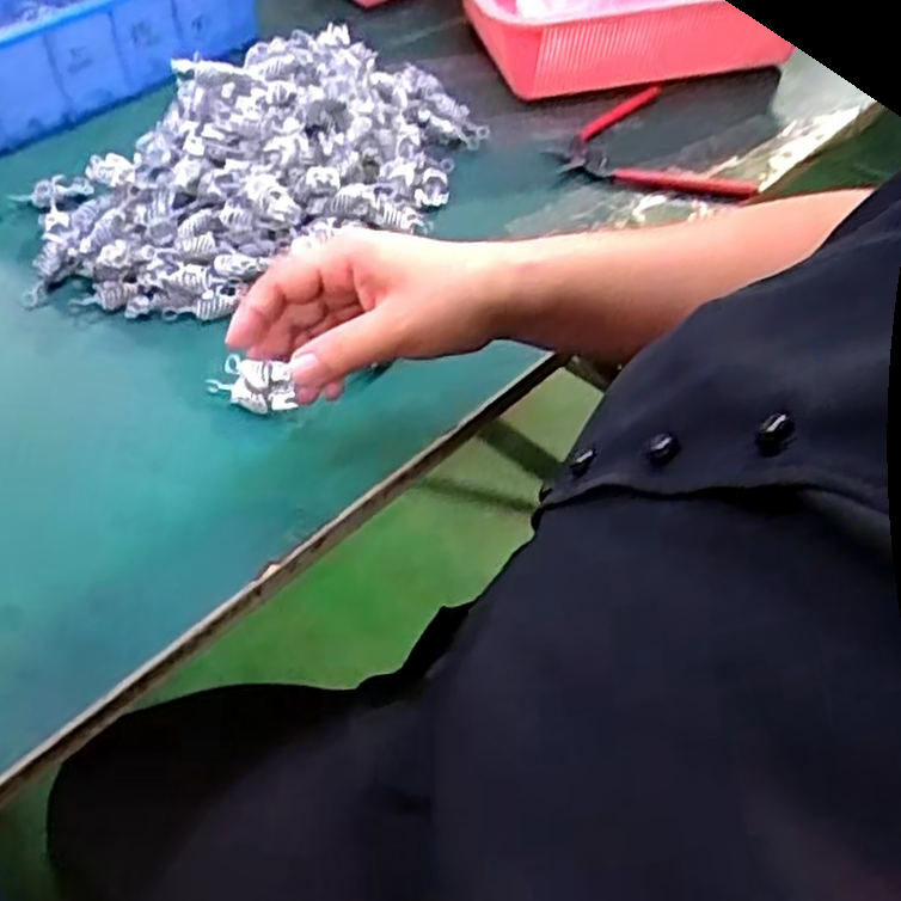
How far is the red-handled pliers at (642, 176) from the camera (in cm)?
71.0
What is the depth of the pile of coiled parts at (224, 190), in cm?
64.9
